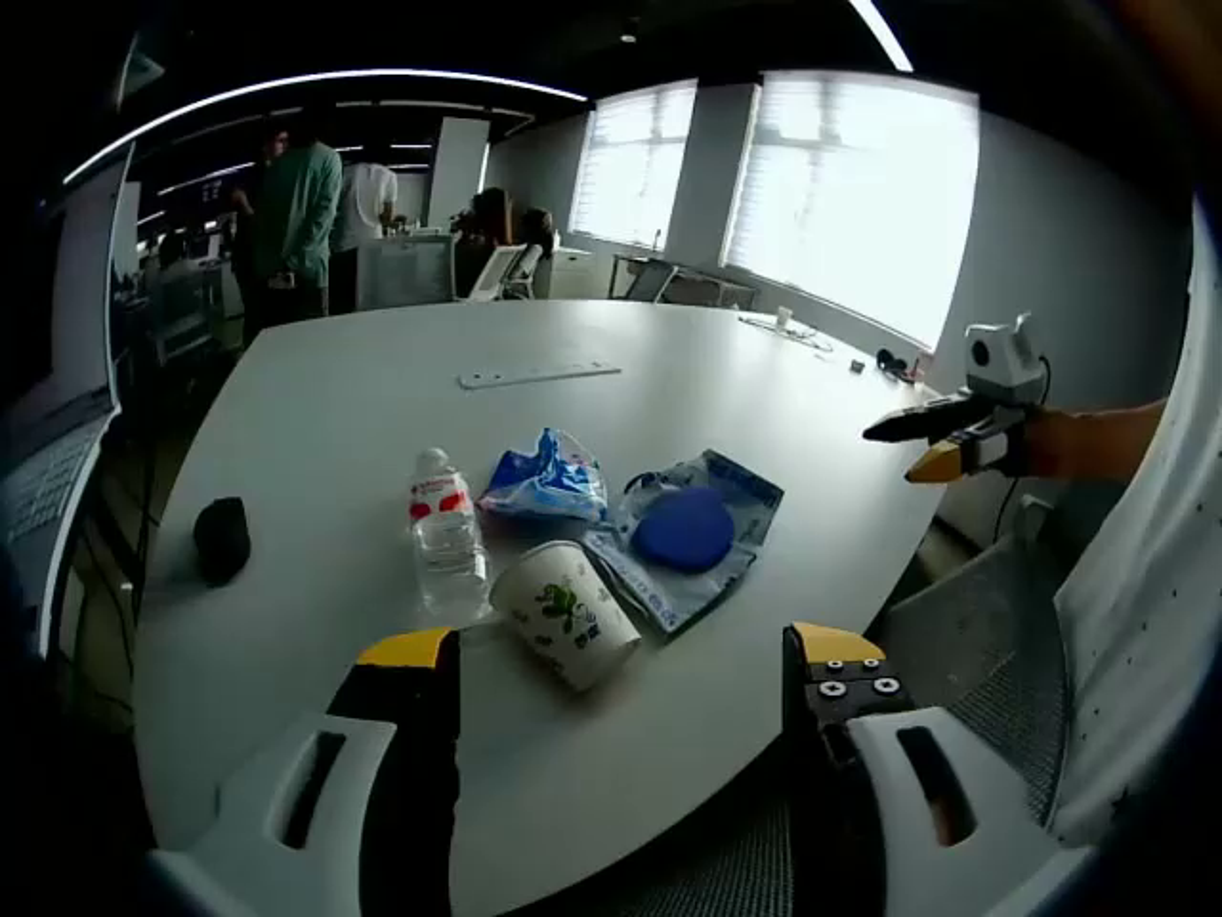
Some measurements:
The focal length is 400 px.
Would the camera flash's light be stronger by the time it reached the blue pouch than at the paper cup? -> no
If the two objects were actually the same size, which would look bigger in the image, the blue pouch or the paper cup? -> the paper cup
